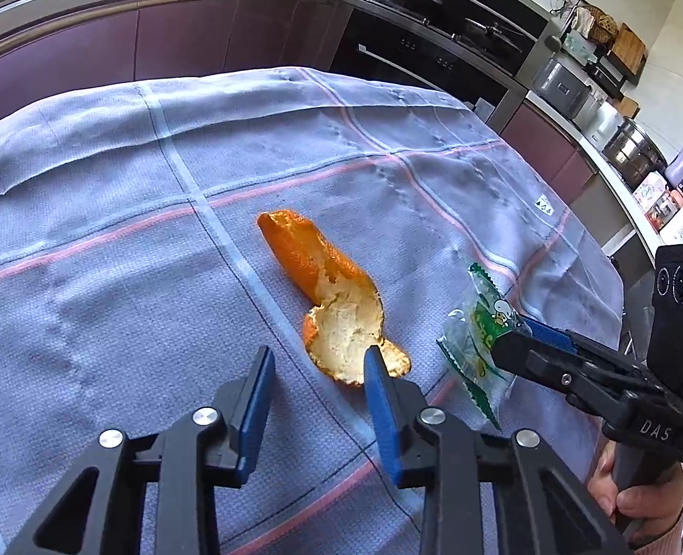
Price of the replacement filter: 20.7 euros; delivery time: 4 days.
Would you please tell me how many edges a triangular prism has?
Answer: A triangular prism has nine edges.
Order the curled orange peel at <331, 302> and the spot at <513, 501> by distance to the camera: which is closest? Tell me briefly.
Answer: The spot at <513, 501>, by the look of it.
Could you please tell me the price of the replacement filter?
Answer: The replacement filter costs 20.7 euros.
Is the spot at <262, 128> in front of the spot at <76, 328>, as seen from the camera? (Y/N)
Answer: N
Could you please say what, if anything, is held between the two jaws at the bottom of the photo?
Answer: Nothing appears to be held between those two jaws.
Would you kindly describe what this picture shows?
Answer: A kitchen scene shows a table covered with a blue-grey checked cloth, with a piece of fruit peel and a plastic wrapper on or above it, black gripper jaws in the foreground and a second gripper held by a hand at the right.
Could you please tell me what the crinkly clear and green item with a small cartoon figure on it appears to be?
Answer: It appears to be a small plastic wrapper or packet.
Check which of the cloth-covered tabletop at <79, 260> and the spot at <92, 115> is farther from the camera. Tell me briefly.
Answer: The spot at <92, 115> is the farther one.
